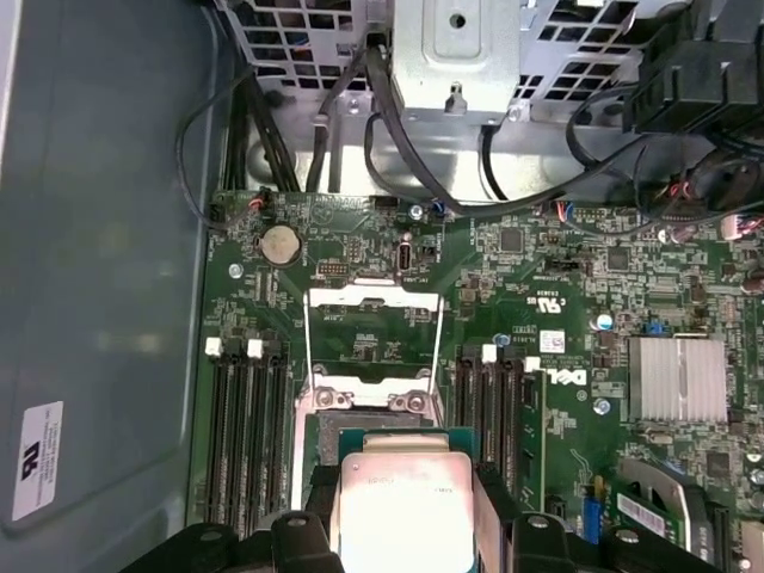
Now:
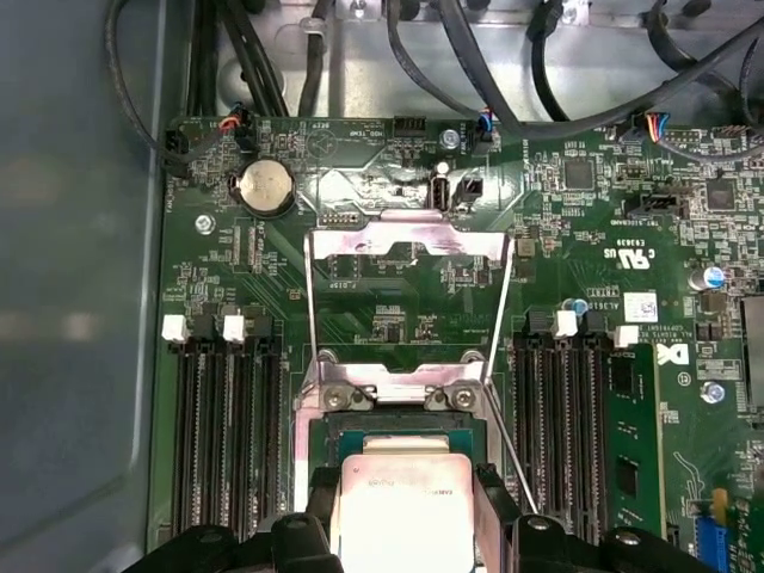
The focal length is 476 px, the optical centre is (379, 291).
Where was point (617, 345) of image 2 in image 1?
[525, 370]
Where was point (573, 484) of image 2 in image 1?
hidden
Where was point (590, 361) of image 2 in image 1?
[509, 380]
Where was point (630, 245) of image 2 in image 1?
[547, 295]
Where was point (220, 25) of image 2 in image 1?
[250, 117]
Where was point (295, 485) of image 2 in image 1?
[294, 460]
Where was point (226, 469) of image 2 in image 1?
[245, 447]
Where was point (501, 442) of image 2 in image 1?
hidden
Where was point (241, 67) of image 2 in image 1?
[264, 150]
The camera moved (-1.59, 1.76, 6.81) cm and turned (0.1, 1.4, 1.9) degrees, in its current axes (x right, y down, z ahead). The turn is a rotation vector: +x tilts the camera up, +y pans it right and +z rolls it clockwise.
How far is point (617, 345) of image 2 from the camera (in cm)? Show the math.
Match in image 1: (525, 370)
Lens distortion: small
Corrected for the turn = (525, 370) rotated by (-0.1, -1.4, -1.9) degrees = (515, 366)
Shift in x = 515 − 617 = -102 px
Pixels from centre = 515 − 379 = 136 px
Depth = (focal length × move right − pixels from centre × move ahead) ÷ shift = (476 × (-1.59) − 136 × 6.81) ÷ (-102) = (-756.84 − 926.16) ÷ (-102) = -1683 ÷ (-102) = 16.5 cm
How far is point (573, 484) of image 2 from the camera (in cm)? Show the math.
Match in image 1: hidden, so can't triangulate
Depth by eye ≈ 17.1 cm
